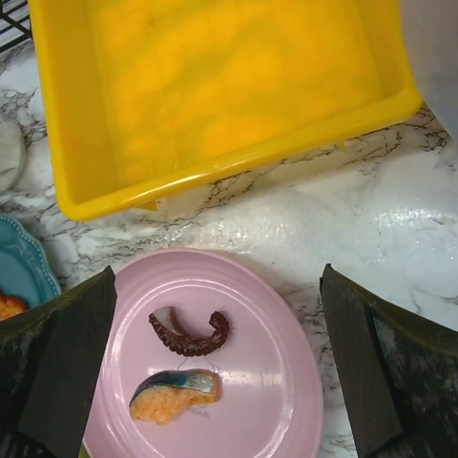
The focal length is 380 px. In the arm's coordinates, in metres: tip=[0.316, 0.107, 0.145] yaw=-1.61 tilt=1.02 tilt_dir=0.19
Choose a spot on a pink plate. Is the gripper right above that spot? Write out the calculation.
Pink plate: pixel (266, 414)
Spot straight below the gripper: (288, 275)
Error right in the image ≈ -0.018 m
Error up in the image ≈ -0.100 m
Image right, in the arm's axes = (cos(yaw), sin(yaw)) = (cos(-1.61), sin(-1.61)) = (-0.039, -0.999)
Image up, in the arm's axes = (-sin(yaw), cos(yaw)) = (0.999, -0.039)
Move = error right * image right + error up * image up = -0.018 * (-0.039, -0.999) + (-0.100) * (0.999, -0.039) = (-0.099, 0.022) m
Goal = tip + move = (0.316, 0.107) + (-0.099, 0.022) = (0.217, 0.129) m
Distance to move = sqrt((-0.099)^2 + 0.022^2) = 0.101 m
Lined up (within 0.02 m)? 0.101 >= 0.02, so no
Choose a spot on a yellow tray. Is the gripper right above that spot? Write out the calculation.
Yellow tray: pixel (171, 95)
Spot straight below the gripper: (288, 275)
Error right in the image ≈ -0.092 m
Error up in the image ≈ 0.149 m
Image right, in the arm's axes = (cos(yaw), sin(yaw)) = (cos(-1.61), sin(-1.61)) = (-0.039, -0.999)
Image up, in the arm's axes = (-sin(yaw), cos(yaw)) = (0.999, -0.039)
Move = error right * image right + error up * image up = -0.092 * (-0.039, -0.999) + 0.149 * (0.999, -0.039) = (0.152, 0.086) m
Goal = tip + move = (0.316, 0.107) + (0.152, 0.086) = (0.468, 0.193) m
Distance to move = sqrt(0.152^2 + 0.086^2) = 0.175 m
Lined up (within 0.02 m)? 0.175 >= 0.02, so no
